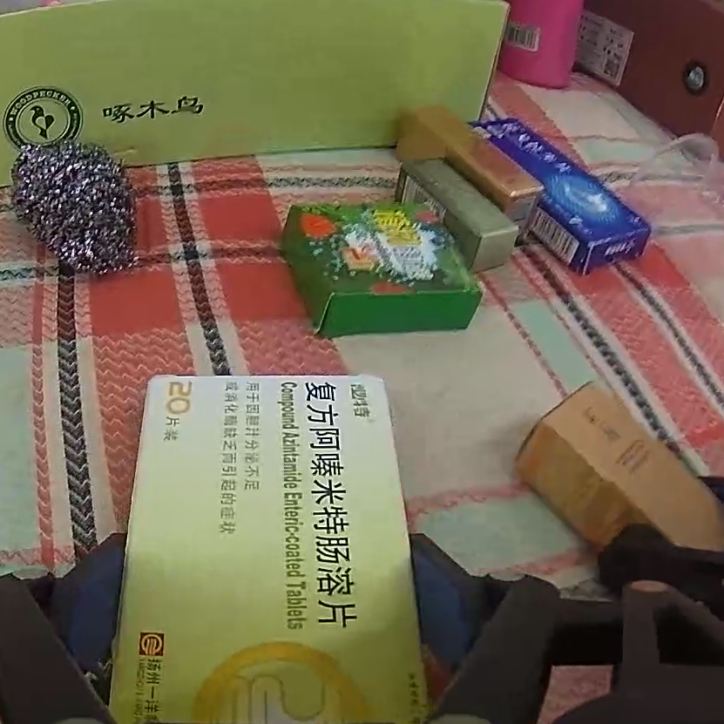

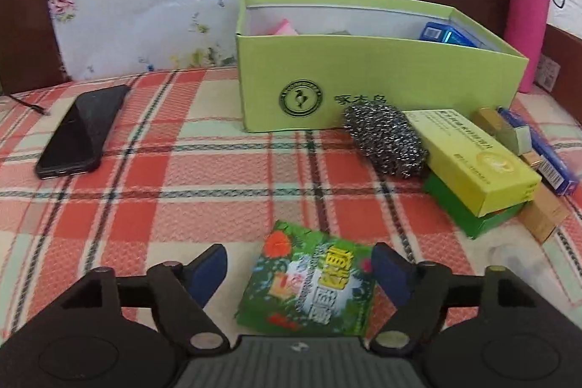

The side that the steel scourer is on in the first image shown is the left.
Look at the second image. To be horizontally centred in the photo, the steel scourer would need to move left.
